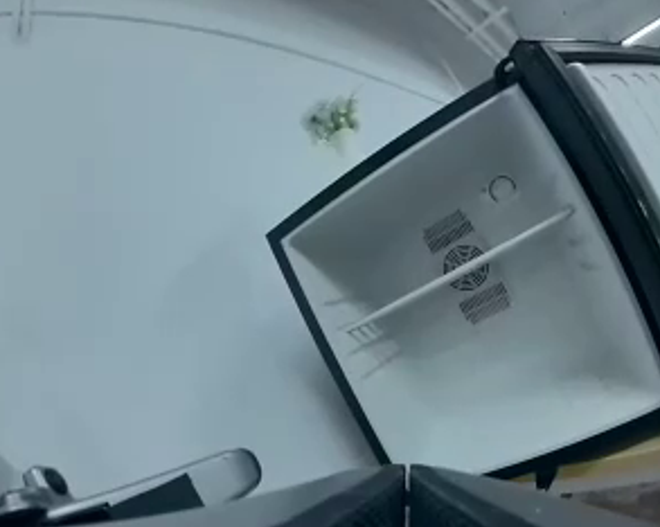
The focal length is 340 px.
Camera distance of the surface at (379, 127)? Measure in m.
1.458 m.
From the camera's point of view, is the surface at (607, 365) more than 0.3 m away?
yes
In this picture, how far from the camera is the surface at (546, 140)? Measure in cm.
It's about 33.0 cm away.
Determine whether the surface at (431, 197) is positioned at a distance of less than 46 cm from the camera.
no
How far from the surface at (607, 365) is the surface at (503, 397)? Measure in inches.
Straight line: 7.6 in.
